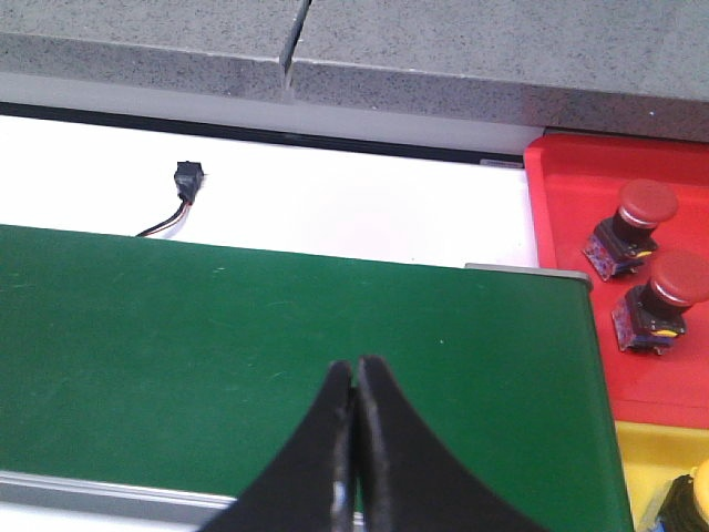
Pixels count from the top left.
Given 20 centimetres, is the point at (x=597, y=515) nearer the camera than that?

No.

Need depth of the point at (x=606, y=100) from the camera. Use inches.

16.5 inches.

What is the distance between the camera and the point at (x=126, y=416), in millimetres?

281 millimetres.

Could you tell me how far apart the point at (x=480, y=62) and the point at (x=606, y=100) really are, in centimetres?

10.0 centimetres.

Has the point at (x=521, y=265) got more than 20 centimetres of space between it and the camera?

Yes.

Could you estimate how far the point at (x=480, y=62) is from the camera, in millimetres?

432 millimetres.

